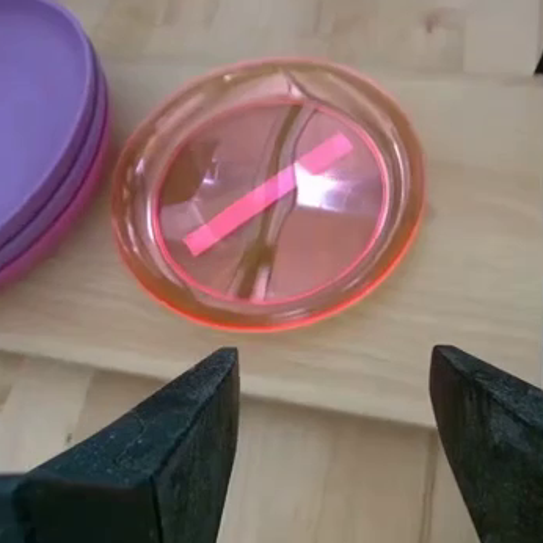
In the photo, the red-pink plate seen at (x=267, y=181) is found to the left of the gripper.
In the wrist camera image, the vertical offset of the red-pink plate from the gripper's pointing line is 17 mm up.
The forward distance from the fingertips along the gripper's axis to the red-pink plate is 173 mm.
